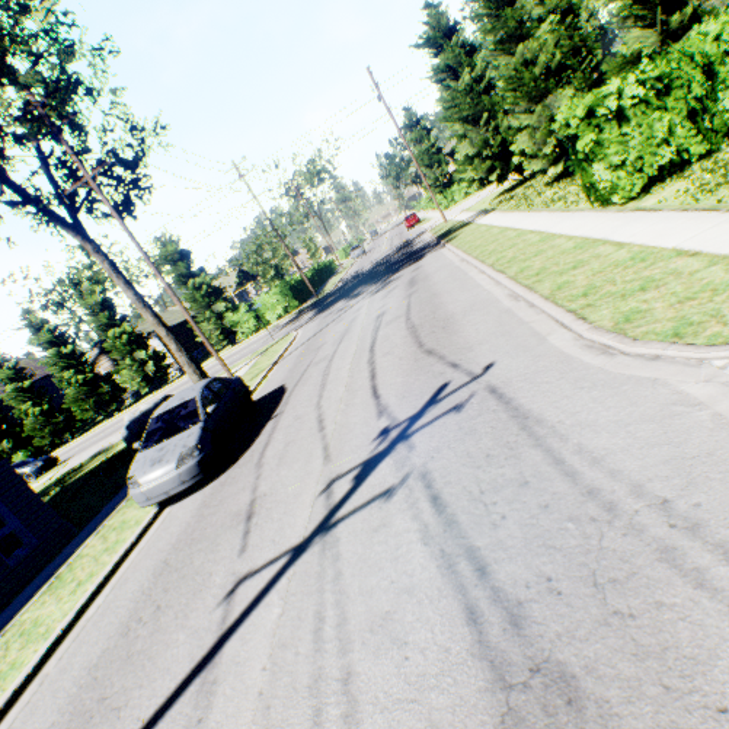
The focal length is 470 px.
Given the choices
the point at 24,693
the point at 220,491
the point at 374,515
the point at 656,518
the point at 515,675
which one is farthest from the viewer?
the point at 220,491

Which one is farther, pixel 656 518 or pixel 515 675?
pixel 656 518

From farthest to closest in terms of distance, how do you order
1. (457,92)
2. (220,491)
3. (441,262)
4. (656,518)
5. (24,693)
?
(457,92) > (441,262) > (220,491) > (24,693) > (656,518)

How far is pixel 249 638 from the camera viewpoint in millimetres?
4709

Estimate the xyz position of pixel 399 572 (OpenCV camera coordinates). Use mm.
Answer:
(331, 1921, 4299)

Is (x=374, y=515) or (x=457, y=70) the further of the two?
(x=457, y=70)

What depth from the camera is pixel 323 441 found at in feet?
27.8

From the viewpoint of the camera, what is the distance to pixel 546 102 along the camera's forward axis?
65.3 feet

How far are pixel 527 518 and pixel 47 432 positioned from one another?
166 ft

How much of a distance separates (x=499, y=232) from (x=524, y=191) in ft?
32.1

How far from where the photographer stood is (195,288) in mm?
39568

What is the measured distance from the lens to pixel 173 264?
1577 inches

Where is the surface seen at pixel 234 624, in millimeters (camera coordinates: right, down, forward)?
(-1366, 2771, 5046)

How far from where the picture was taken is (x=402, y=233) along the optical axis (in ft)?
195

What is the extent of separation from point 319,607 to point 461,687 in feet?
6.06

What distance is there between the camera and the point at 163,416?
11.4m

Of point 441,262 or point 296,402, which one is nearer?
point 296,402

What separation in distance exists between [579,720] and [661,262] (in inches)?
261

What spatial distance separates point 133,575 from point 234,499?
6.35 ft

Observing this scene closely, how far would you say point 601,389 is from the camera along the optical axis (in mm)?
5047

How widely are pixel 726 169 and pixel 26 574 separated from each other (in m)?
20.3

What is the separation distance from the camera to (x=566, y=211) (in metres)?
14.3

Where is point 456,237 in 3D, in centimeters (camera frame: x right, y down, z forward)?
(477, -654, 2377)
